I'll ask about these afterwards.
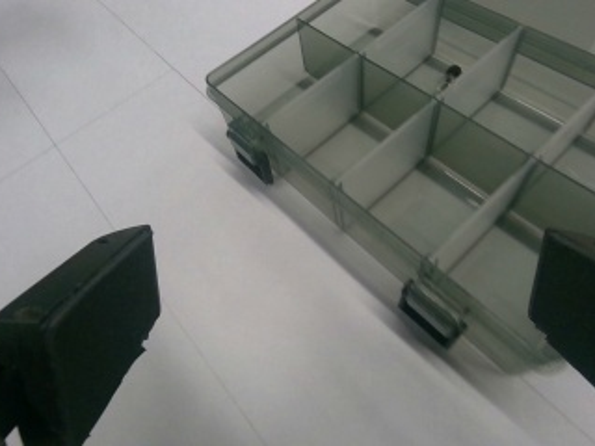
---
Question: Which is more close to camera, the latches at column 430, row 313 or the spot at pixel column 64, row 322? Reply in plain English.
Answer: Closer: the spot at pixel column 64, row 322

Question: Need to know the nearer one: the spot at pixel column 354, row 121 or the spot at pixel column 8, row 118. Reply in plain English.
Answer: The spot at pixel column 354, row 121 is the nearer one.

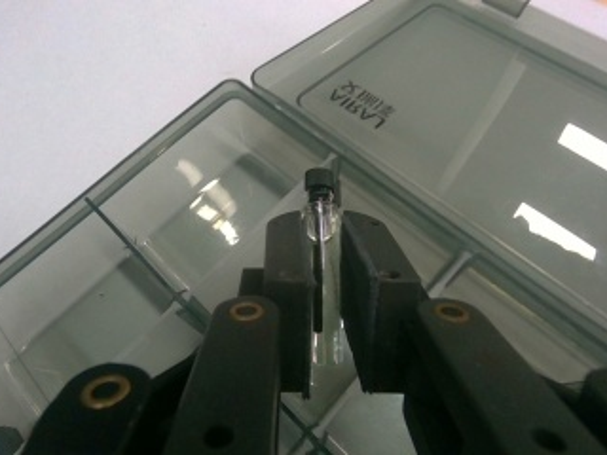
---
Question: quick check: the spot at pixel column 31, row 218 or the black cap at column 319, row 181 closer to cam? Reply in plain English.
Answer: The black cap at column 319, row 181 is the nearer one.

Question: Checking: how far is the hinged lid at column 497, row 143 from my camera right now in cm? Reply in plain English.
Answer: It's roughly 18.1 cm from the lens.

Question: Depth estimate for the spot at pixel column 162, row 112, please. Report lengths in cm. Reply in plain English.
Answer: Approximately 19.1 cm.

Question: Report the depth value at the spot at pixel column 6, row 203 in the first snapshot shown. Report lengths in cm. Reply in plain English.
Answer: That's 24.3 cm.

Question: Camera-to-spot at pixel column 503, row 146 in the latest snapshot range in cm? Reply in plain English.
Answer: Roughly 18.0 cm from the viewpoint.

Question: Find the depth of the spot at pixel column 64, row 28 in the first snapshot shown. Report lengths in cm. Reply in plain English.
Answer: I'd say 32.3 cm.

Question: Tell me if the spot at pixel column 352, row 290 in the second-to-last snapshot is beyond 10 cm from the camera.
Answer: Yes.

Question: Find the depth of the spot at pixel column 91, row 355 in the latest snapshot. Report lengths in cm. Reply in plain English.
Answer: 14.4 cm.

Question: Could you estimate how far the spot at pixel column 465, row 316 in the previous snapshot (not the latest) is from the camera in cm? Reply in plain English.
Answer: Looks like 13.8 cm.

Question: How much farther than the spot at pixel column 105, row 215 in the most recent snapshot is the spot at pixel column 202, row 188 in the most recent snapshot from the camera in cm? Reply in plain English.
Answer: The spot at pixel column 202, row 188 in the most recent snapshot sits 4.8 cm further back.

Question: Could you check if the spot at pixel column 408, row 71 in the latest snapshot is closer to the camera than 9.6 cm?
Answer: No.

